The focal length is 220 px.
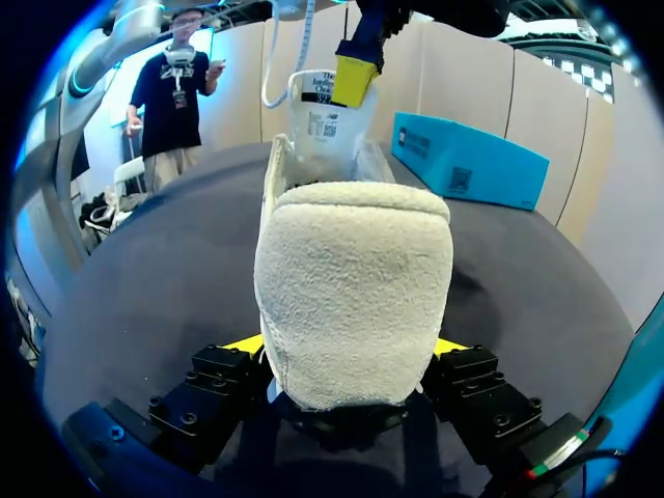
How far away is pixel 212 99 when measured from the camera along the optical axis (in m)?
1.29

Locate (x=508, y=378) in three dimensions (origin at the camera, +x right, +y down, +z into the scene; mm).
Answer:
(122, 93, 111)

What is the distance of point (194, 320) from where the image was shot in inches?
5.54

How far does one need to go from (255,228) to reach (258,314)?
5.16 inches

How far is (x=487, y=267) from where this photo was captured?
213 millimetres

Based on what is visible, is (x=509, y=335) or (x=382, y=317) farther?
(x=509, y=335)

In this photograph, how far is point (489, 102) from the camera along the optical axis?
1.19m

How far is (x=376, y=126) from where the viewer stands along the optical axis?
1462 mm

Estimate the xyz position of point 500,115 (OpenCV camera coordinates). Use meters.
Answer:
(1.304, -1.182, 1.216)

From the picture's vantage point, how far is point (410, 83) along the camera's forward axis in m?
1.28

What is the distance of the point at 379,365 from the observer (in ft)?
0.20

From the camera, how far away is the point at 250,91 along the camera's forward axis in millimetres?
1364

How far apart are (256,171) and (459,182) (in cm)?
42.1

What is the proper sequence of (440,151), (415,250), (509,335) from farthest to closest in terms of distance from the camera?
(440,151) → (509,335) → (415,250)

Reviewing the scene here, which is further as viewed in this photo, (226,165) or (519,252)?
(226,165)

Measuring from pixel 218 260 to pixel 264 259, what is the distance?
7.01 inches

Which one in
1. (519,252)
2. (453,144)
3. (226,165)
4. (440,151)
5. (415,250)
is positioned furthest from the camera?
(226,165)

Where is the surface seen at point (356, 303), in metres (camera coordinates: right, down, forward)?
(0.003, 0.013, 0.057)

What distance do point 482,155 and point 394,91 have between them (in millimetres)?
1472

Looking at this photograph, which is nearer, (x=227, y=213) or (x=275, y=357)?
(x=275, y=357)

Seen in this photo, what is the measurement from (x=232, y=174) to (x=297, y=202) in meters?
0.48

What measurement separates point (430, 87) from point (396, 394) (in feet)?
6.51

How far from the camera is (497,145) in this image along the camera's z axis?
0.29 metres
